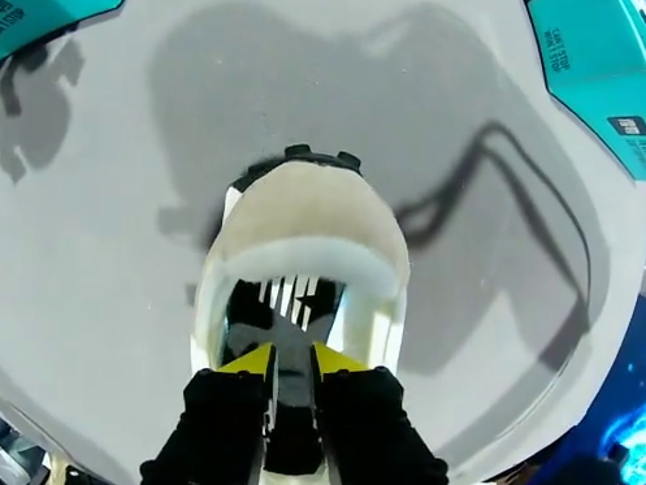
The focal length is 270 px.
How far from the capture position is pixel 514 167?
185 mm

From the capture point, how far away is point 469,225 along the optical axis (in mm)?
188

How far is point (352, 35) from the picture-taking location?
0.151 metres

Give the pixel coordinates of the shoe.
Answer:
[315,213]

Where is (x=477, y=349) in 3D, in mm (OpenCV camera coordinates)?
(147, 97, 214)

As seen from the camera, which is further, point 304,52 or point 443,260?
point 443,260

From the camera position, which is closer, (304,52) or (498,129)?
(304,52)

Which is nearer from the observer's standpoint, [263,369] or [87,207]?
[263,369]

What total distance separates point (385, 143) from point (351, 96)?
3.7cm

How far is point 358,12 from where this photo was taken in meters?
0.147

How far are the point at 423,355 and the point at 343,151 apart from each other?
170mm

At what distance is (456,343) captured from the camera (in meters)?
0.208

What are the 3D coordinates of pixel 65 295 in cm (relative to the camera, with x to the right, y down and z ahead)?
(-21.5, 4.5, 15.3)

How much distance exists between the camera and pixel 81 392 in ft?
0.558

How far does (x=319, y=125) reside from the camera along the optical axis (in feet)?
0.528

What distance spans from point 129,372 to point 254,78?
250 mm

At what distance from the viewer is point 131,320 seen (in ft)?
0.547

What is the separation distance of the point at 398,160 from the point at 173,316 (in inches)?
7.42
